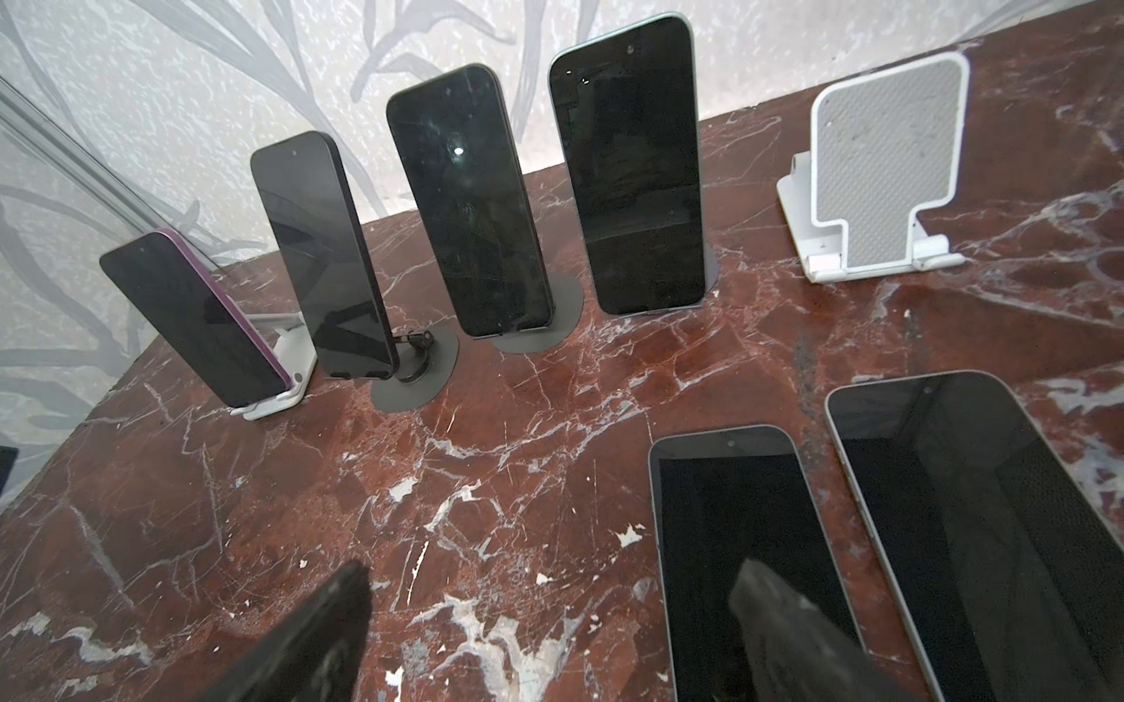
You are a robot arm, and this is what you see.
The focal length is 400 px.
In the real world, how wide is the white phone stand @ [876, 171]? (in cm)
About 11.2 centimeters.
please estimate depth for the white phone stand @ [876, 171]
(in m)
0.216 meters.
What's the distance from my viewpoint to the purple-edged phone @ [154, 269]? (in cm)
30.4 centimeters or so.
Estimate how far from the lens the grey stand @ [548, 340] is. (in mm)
It's 307 millimeters away.
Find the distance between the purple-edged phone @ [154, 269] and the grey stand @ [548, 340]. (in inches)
That's roughly 12.1 inches.
